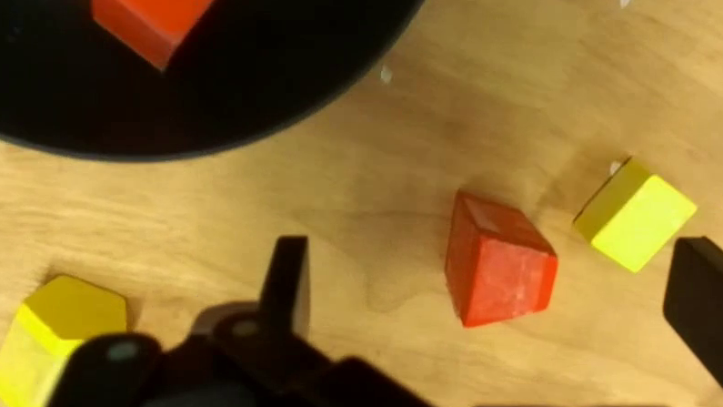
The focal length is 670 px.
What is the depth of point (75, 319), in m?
0.245
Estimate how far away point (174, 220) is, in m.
0.261
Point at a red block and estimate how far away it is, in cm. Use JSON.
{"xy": [504, 267], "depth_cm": 24.2}
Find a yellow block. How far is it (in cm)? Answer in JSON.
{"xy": [637, 218], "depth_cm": 26.5}
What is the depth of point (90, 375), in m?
0.099
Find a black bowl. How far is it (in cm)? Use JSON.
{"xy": [327, 10], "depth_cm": 20.0}
